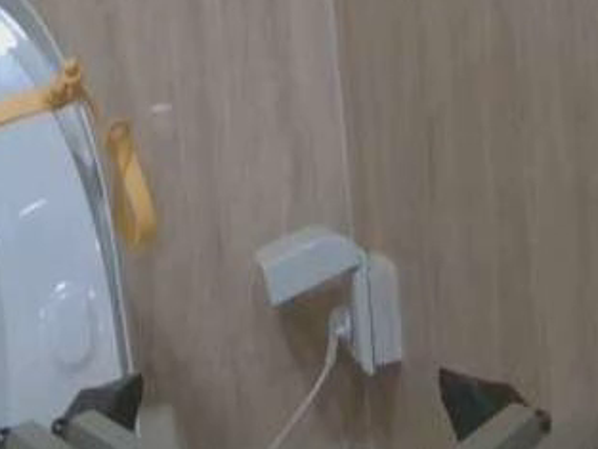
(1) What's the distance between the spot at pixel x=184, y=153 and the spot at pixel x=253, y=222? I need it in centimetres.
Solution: 10.3 cm
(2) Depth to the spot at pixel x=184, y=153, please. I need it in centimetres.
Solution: 73.9 cm
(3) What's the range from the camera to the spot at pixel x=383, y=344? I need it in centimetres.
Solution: 69.5 cm
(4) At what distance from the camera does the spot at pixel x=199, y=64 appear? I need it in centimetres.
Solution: 74.7 cm
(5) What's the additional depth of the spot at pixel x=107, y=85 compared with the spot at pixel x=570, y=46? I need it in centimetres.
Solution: 35.0 cm
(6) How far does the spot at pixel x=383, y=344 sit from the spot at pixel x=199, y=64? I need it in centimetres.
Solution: 33.0 cm
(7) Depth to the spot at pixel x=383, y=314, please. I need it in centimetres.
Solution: 68.4 cm
